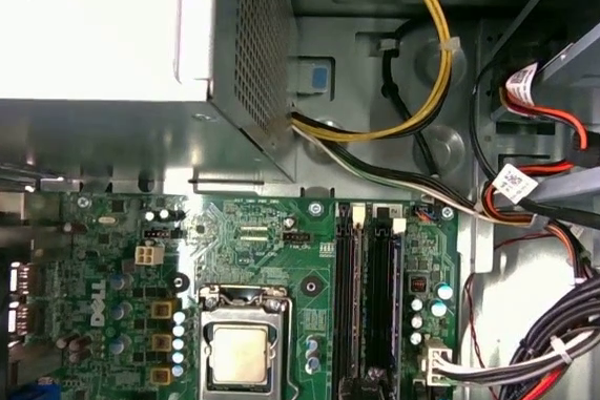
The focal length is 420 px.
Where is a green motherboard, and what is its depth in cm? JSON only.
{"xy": [122, 300], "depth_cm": 23.6}
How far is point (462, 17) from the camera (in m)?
0.237
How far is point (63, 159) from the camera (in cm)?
18.0
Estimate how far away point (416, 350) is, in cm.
22.7
